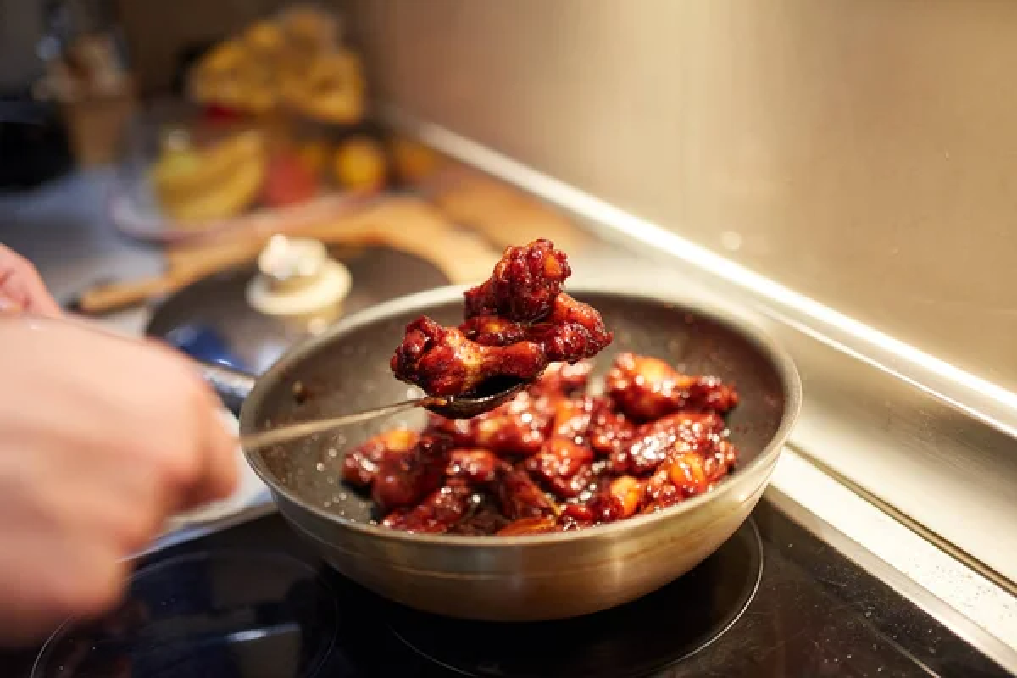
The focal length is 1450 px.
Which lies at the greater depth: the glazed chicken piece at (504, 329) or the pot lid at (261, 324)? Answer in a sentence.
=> The pot lid lies farther out.
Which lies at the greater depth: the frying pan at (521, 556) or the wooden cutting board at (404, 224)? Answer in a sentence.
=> The wooden cutting board lies farther out.
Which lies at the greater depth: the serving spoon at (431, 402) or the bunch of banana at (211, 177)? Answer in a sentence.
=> The bunch of banana lies farther out.
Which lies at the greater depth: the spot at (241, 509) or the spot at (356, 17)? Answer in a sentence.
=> The spot at (356, 17) lies farther out.
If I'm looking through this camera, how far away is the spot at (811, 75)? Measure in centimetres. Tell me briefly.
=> About 83cm from the camera.
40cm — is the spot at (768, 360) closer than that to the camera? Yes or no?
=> No
